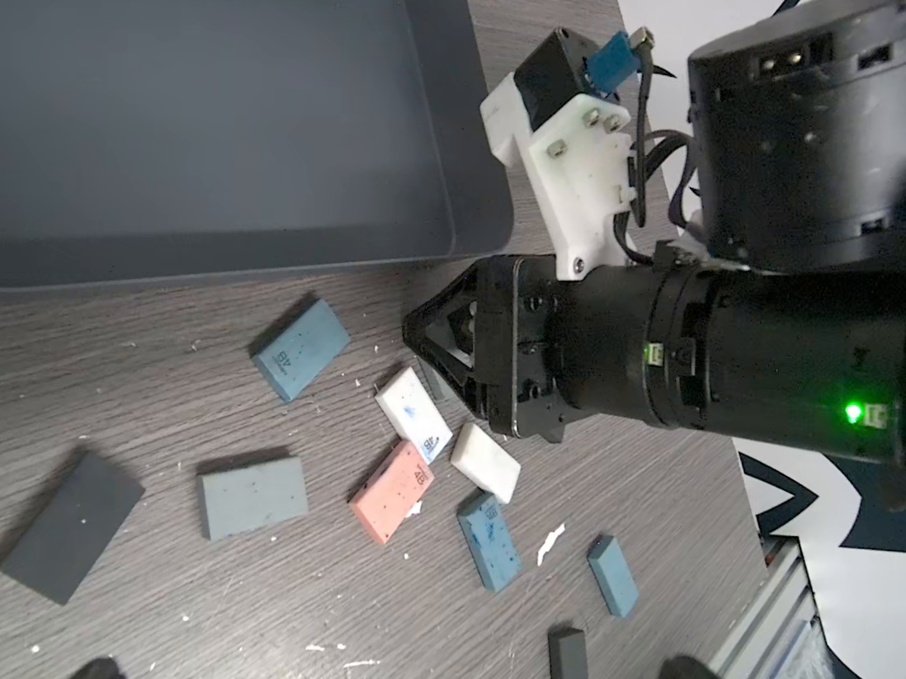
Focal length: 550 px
[INFO] the black eraser at (61, 544) real width: 1.0 in.
[INFO] camera-nearest of the blue eraser at (313, 338) and the black eraser at (61, 544): The black eraser.
[INFO] the salmon eraser at (402, 478) depth value: 11.1 in.
